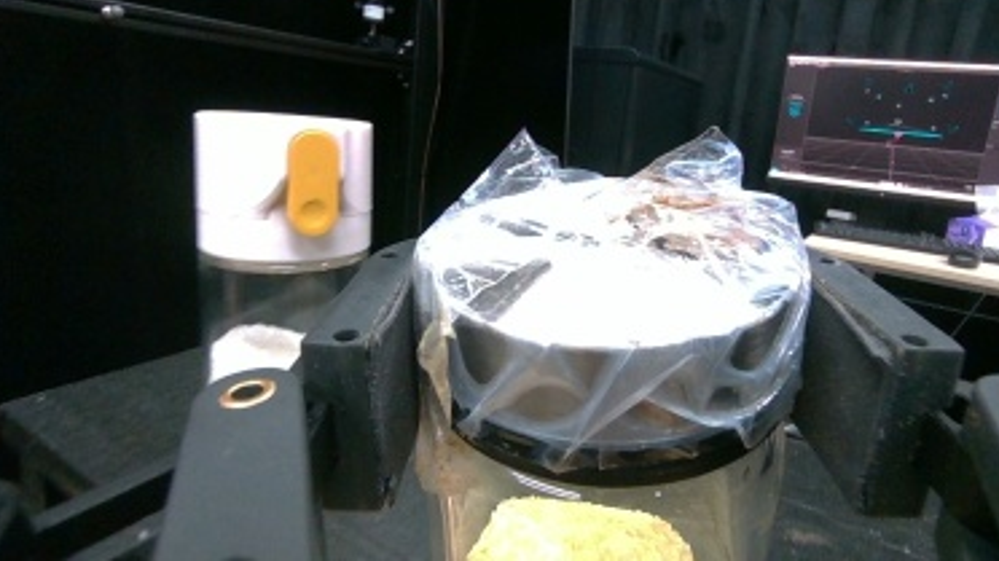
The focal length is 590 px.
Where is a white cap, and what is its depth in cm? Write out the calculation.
Position in the image: (283, 165)
Opposite edges: (283, 114), (283, 267)
Span in the image = 267 − 114 = 153 px
Actual span ≈ 5.1 cm
Depth = focal length × actual span ÷ span in the image = 590 × 5.1 ÷ 153 = 19.7 cm
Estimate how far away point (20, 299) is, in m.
0.897
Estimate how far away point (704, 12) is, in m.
2.011
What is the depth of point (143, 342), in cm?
106.0
